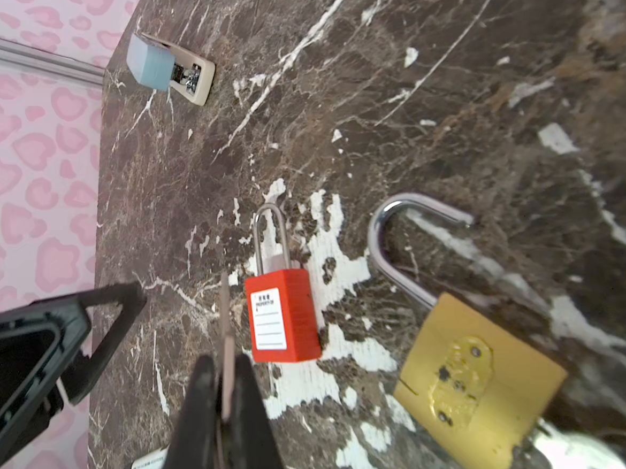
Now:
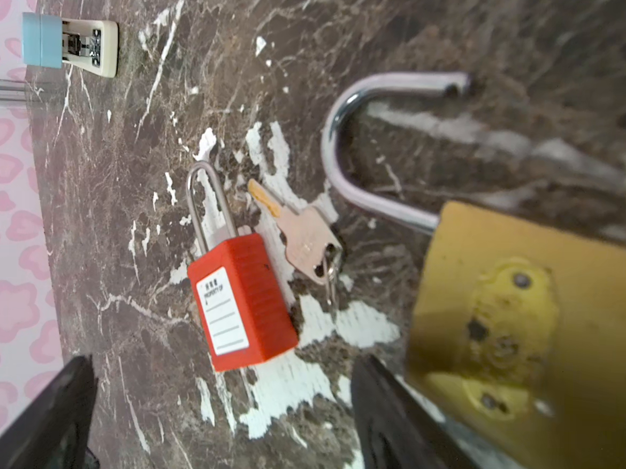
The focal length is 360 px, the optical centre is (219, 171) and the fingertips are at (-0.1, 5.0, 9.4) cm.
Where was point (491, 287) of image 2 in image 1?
[458, 351]
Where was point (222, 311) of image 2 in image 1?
[269, 319]
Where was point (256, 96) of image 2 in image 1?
[325, 170]
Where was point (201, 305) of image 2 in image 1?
[250, 310]
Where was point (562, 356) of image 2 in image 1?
[487, 399]
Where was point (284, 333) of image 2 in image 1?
[312, 347]
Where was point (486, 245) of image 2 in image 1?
[461, 325]
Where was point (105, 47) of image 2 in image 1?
[202, 81]
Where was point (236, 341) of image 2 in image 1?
[276, 343]
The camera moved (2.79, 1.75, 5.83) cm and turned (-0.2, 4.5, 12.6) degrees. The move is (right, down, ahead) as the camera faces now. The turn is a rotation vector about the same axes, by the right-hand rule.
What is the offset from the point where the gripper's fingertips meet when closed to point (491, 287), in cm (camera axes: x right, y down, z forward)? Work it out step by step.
Same point in image 1: (458, 351)
Lens distortion: small, but non-square pixels can throw off triangulation
Estimated depth ≈ 7.6 cm
Right of the camera ≈ 5.8 cm
Down from the camera ≈ 2.3 cm
Offset = (right, down, depth) - fingertips = (5.8, 2.3, 7.6) - (-0.1, 5.0, 9.4) = (5.9, -2.7, -1.8) cm
Would the fingertips close on that exact spot? no
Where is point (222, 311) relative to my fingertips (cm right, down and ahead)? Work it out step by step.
Same point in image 1: (269, 319)
Lens distortion: small
Corrected for the turn = (269, 319) rotated by (0.2, -4.5, -12.6) degrees = (271, 305)
Parallax in x = 271 - 222 = 49 px
Pixels from centre = 271 - 219 = 52 px
Depth = (focal length * move right - pixels from centre * move ahead) / parallax = (360 * 2.79 - 52 * 5.83) / 49 = (1004.4 - 303.16) / 49 = 701.24 / 49 = 14.3 cm
Right of the camera ≈ 0.1 cm
Down from the camera ≈ 5.2 cm
Offset = (right, down, depth) - fingertips = (0.1, 5.2, 14.3) - (-0.1, 5.0, 9.4) = (0.2, 0.2, 4.9) cm
Would the fingertips close on that exact spot? no
